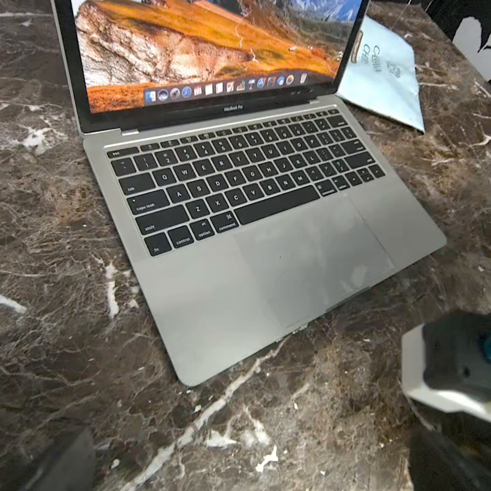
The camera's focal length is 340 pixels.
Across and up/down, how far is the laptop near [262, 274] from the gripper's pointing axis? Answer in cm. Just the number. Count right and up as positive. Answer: [1.0, -5.2]
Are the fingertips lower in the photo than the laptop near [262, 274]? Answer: yes
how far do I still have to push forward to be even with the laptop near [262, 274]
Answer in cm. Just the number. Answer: 18.1
